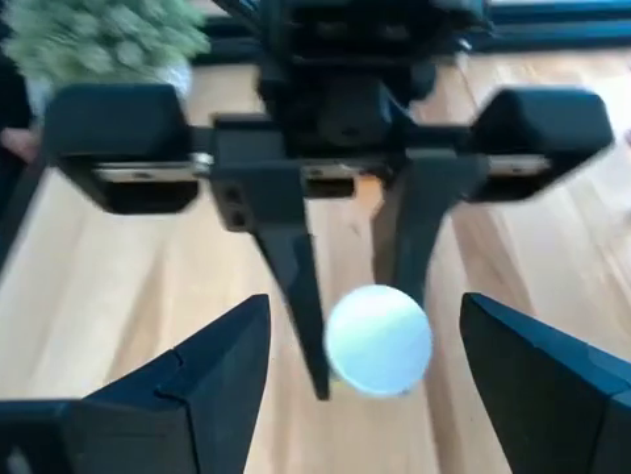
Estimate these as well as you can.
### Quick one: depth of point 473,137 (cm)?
15.3 centimetres.

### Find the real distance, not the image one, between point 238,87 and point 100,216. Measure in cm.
19.5 centimetres.

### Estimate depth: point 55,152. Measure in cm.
12.2 centimetres.

